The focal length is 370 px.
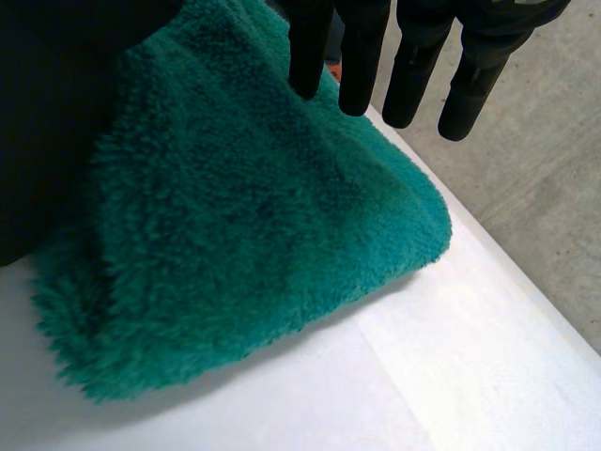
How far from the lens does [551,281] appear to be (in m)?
0.559

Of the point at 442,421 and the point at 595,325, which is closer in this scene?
the point at 442,421

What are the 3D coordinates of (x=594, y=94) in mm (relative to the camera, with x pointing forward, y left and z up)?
(540, -438, 189)

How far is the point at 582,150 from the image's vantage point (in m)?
0.545

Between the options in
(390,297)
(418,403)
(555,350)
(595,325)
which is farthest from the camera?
(595,325)

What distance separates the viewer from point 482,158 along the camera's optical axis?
631mm

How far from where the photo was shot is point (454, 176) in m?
0.658

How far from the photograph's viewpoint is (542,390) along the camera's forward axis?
9.39 inches

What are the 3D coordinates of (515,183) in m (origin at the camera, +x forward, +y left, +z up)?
(0.598, -0.354, 0.063)

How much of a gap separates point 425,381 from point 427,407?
0.014 m

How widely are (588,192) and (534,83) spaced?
19.1cm

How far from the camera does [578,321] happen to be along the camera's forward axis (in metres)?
0.536

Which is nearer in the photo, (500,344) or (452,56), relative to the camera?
(500,344)

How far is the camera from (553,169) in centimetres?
56.6

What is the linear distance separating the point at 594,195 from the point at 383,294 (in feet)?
1.731

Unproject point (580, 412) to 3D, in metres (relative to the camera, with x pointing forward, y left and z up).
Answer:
(0.261, -0.201, -0.135)

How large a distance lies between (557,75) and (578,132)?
0.098 metres

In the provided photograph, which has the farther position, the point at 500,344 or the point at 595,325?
the point at 595,325

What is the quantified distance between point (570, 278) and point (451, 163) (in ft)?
0.848

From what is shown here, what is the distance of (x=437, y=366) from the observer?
0.559ft

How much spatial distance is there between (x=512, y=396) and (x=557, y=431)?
39mm

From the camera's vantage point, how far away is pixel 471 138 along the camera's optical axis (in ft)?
2.108

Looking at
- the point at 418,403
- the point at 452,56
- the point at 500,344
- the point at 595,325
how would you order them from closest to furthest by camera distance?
the point at 418,403 < the point at 500,344 < the point at 595,325 < the point at 452,56
